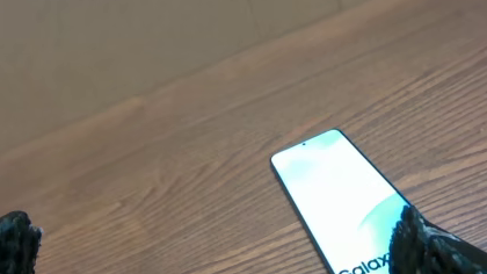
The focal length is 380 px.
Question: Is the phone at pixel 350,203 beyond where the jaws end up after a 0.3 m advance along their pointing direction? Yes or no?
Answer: No.

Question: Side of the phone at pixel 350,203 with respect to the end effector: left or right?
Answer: right

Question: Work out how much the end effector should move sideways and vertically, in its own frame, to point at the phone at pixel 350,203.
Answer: Right 0.103 m, down 0.129 m.

